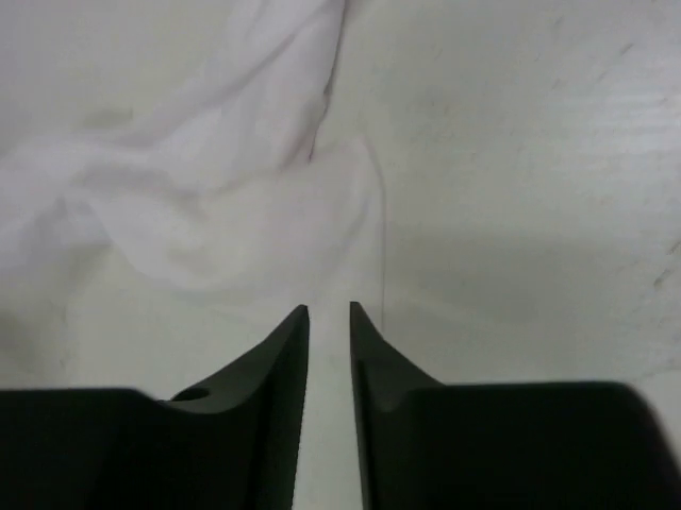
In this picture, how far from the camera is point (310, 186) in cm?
23.1 centimetres
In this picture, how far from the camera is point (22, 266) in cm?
40.8 centimetres
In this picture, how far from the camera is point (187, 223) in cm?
28.3 centimetres
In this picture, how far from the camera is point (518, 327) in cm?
18.5 centimetres
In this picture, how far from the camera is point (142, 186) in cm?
30.3 centimetres
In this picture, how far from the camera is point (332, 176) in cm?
22.3 centimetres
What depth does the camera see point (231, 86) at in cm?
25.1 centimetres
